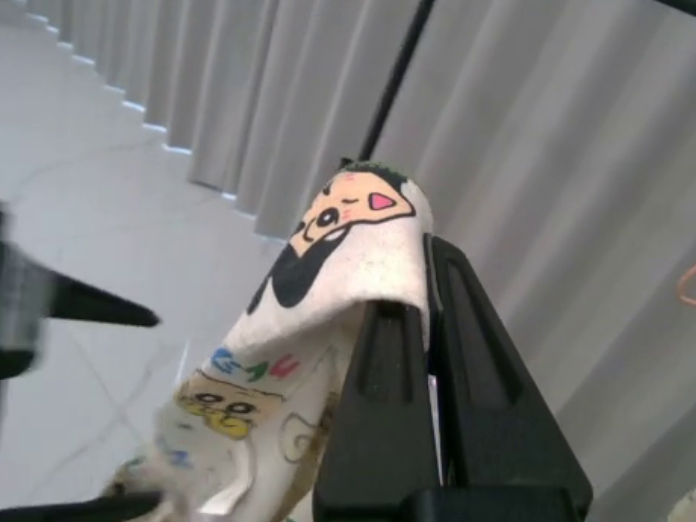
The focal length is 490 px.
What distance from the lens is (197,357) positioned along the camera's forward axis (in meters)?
1.301

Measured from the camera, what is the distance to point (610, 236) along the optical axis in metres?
1.080

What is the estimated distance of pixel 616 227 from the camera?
1069 mm

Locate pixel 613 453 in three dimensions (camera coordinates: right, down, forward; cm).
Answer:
(65.6, 47.4, 115.6)

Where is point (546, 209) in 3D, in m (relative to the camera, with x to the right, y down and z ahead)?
(0.489, -0.127, 1.169)

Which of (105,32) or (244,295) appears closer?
(244,295)

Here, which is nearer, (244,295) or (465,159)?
(465,159)

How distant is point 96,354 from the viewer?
1.218 meters

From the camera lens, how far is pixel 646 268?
103.7cm

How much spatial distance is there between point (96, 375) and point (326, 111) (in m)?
0.990

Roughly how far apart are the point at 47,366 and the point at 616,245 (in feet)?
4.373

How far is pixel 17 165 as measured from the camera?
1.699m

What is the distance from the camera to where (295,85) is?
156.7 centimetres

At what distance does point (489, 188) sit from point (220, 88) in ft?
3.603

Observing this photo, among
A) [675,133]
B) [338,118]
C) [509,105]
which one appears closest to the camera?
[675,133]

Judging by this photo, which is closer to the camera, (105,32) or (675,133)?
(675,133)

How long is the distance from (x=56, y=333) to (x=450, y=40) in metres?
1.227

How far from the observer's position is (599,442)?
1.186 m

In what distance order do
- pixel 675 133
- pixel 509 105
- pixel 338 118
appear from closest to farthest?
1. pixel 675 133
2. pixel 509 105
3. pixel 338 118

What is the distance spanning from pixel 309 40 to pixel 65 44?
1.799m

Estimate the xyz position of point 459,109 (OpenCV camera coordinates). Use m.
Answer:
(0.291, -0.395, 1.257)

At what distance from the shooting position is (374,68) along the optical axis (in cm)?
141.0

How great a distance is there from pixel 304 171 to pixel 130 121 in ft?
3.229
